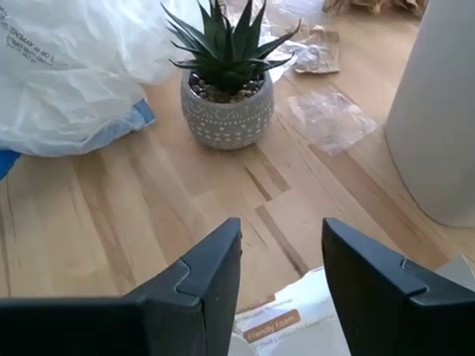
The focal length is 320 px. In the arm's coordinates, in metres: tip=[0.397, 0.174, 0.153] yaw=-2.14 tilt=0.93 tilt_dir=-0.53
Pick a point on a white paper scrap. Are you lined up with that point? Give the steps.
White paper scrap: pixel (270, 321)
Going straight down, the gripper lands at: (281, 316)
Offset right in the picture ~ -0.010 m
Offset up in the picture ~ -0.004 m
Picture right, in the arm's axes = (cos(yaw), sin(yaw)) = (cos(-2.14), sin(-2.14)) = (-0.539, -0.842)
Picture up, in the arm's axes = (-sin(yaw), cos(yaw)) = (0.842, -0.539)
Move = offset right * picture right + offset up * picture up = -0.010 * (-0.539, -0.842) + (-0.004) * (0.842, -0.539) = (0.002, 0.011) m
Goal = tip + move = (0.397, 0.174) + (0.002, 0.011) = (0.399, 0.185) m
Distance to move = sqrt(0.002**2 + 0.011**2) = 0.011 m
Lined up (within 0.02 m)? 0.011 < 0.02, so yes
